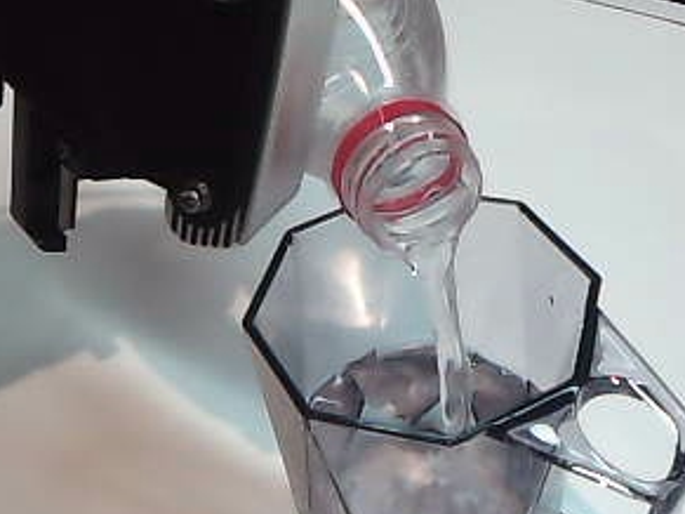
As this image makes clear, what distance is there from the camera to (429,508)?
240mm

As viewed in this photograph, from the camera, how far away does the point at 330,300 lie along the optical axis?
27.3 cm

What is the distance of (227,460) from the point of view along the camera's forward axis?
0.341 metres

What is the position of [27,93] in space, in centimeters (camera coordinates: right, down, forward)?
(-7.4, -3.8, 25.7)

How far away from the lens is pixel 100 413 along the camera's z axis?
35.8 cm

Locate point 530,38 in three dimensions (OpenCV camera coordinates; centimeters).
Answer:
(8.7, -10.0, 50.2)

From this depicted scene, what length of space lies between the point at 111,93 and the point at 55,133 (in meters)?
0.042

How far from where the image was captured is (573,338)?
23.7 centimetres

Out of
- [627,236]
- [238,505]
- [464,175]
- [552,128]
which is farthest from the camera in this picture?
[552,128]

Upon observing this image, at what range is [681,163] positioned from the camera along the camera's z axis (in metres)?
0.432

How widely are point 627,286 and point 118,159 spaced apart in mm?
210

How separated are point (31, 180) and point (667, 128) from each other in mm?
270

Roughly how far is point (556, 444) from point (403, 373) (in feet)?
0.252

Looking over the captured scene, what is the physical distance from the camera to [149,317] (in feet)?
1.281

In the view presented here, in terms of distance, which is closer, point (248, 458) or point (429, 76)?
point (429, 76)

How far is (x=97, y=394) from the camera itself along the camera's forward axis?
1.197 ft

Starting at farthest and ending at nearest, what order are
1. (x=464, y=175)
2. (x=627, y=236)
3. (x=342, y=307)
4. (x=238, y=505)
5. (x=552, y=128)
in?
(x=552, y=128)
(x=627, y=236)
(x=238, y=505)
(x=342, y=307)
(x=464, y=175)

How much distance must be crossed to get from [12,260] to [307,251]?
0.642ft

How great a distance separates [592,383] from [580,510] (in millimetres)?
100

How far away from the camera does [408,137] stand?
232 mm

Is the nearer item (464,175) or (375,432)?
(375,432)

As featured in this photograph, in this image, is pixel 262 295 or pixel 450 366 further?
pixel 450 366

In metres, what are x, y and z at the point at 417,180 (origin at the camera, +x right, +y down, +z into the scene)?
(0.017, -0.017, 0.236)
